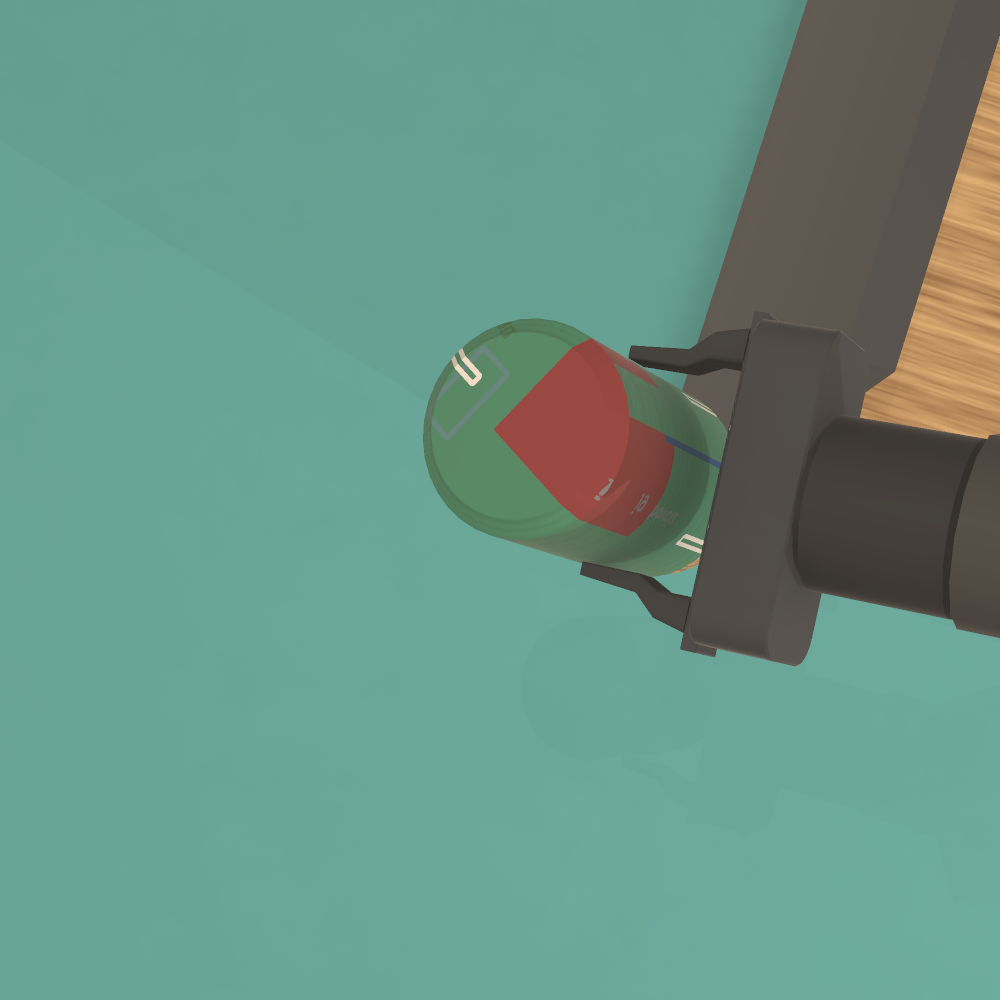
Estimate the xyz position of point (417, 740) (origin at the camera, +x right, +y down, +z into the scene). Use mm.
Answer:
(-67, 194, 1665)

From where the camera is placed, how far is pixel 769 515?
2.245ft

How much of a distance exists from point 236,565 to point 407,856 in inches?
10.72

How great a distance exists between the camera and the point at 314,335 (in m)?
1.692

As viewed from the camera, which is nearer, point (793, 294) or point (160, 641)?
point (793, 294)

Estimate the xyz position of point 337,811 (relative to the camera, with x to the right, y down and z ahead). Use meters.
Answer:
(-0.131, 0.250, 1.659)

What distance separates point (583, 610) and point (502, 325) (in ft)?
3.285

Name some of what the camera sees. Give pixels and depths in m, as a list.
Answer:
- jar (573, 449): 0.667 m

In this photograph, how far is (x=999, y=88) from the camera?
1.077 meters

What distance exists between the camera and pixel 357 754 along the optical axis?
1663mm

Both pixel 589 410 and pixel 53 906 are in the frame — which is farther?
pixel 53 906

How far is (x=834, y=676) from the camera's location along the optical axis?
1676mm

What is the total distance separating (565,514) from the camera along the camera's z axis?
2.192 ft

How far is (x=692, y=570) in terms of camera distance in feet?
5.517

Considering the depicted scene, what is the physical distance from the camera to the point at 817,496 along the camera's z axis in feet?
2.215

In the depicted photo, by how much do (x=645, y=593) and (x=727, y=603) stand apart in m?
0.040

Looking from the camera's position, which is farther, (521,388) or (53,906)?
(53,906)

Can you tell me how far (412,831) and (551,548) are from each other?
99.6 centimetres
